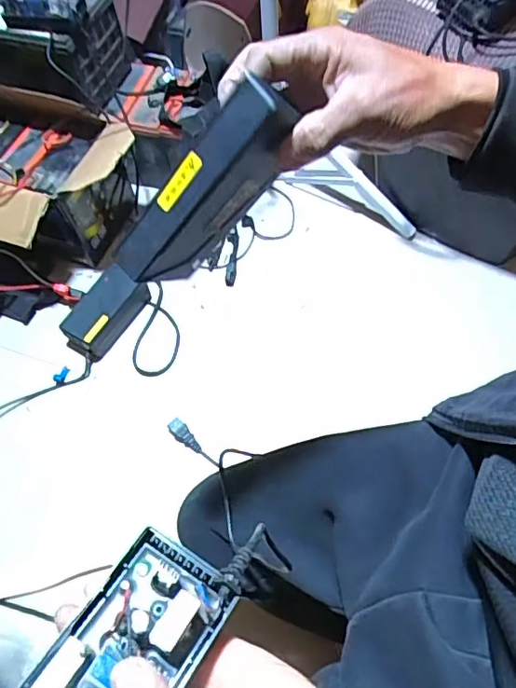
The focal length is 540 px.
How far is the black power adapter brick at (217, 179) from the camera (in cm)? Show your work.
Edge pixels: (281, 95), (136, 283)
Real span ~ 15.8 cm
Span in pixels = sqrt((281 - 136)**2 + (283 - 95)**2) = 237 px
Distance from the camera = focal length * real span / span in pixels = 540 * 15.8 / 237 = 36.0 cm
